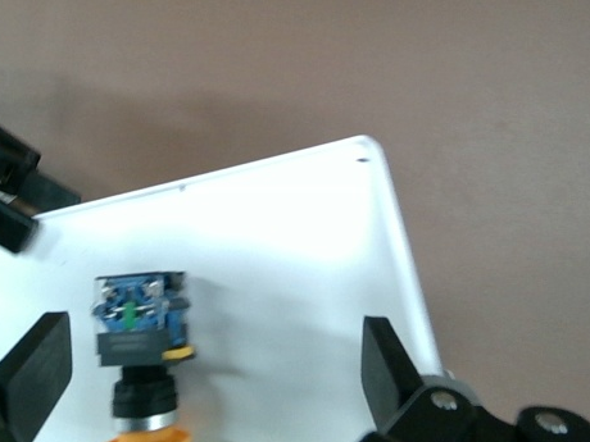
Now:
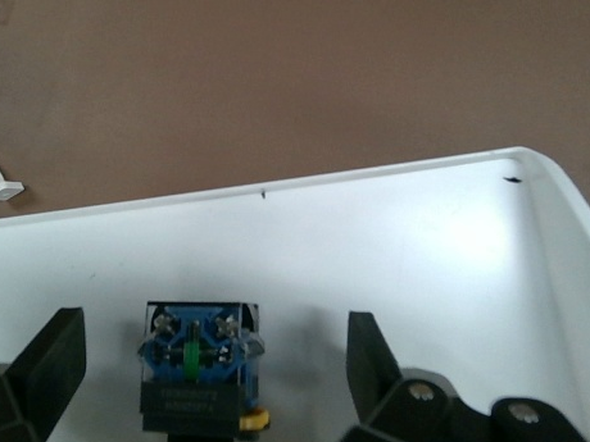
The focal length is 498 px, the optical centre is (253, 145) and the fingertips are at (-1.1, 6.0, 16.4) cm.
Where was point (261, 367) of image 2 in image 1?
[189, 316]
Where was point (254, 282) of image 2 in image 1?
[181, 255]
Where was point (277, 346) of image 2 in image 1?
[201, 300]
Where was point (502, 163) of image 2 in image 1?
[354, 148]
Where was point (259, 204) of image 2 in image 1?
[179, 196]
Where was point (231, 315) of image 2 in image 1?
[155, 281]
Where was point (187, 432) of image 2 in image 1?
[130, 364]
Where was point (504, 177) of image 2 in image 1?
[358, 158]
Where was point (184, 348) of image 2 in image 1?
[124, 307]
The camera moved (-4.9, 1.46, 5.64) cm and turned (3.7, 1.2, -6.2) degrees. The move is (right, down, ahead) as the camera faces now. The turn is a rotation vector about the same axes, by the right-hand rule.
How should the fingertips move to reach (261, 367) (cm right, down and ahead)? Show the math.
Same point in image 1: (189, 316)
Lens distortion: small
Without the rotation = (189, 316) rotated by (-3.7, -1.2, 6.2) degrees = (156, 345)
Disparity in x = 156 - 261 = -105 px
Pixels from centre = 156 - 253 = -97 px
Depth = (focal length * move right - pixels from centre * move ahead) / disparity = (498 * (-4.9) - (-97) * 5.64) / (-105) = (-2440.2 - (-547.08)) / (-105) = -1893.12 / (-105) = 18.0 cm
Right of the camera = (x - centre x) * depth / focal length = (261 - 253) * 18.0 / 498 = 0.3 cm
Down from the camera = (y - centre y) * depth / focal length = (367 - 145) * 18.0 / 498 = 8.0 cm
Offset = (right, down, depth) - fingertips = (0.3, 8.0, 18.0) - (-1.1, 6.0, 16.4) = (1.4, 2.0, 1.6) cm
Would closing now pinch that exact spot? no
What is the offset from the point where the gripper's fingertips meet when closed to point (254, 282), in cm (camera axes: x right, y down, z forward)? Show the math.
Same point in image 1: (181, 255)
Lens distortion: small
Without the rotation = (181, 255) rotated by (-3.7, -1.2, 6.2) degrees = (156, 280)
Disparity in x = 156 - 254 = -98 px
Pixels from centre = 156 - 253 = -97 px
Depth = (focal length * move right - pixels from centre * move ahead) / disparity = (498 * (-4.9) - (-97) * 5.64) / (-98) = (-2440.2 - (-547.08)) / (-98) = -1893.12 / (-98) = 19.3 cm
Right of the camera = (x - centre x) * depth / focal length = (254 - 253) * 19.3 / 498 = 0.0 cm
Down from the camera = (y - centre y) * depth / focal length = (282 - 145) * 19.3 / 498 = 5.3 cm
Offset = (right, down, depth) - fingertips = (0.0, 5.3, 19.3) - (-1.1, 6.0, 16.4) = (1.1, -0.7, 2.9) cm
Would closing now pinch that exact spot? no
